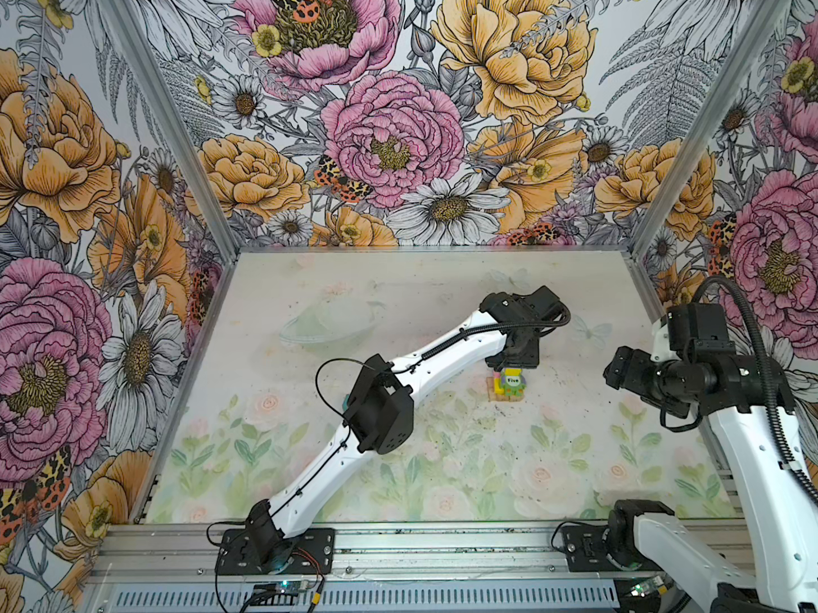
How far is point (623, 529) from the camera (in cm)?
67.3
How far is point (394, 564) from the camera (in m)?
0.74
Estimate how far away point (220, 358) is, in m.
1.02
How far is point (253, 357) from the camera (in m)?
1.01
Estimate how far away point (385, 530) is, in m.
0.79
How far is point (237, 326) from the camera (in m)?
1.07
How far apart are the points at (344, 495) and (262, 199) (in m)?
0.77
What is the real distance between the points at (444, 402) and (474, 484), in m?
0.18
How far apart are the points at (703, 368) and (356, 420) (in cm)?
45.5
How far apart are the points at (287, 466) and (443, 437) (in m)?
0.32
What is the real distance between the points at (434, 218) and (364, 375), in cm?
68.5
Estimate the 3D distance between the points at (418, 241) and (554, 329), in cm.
59.6
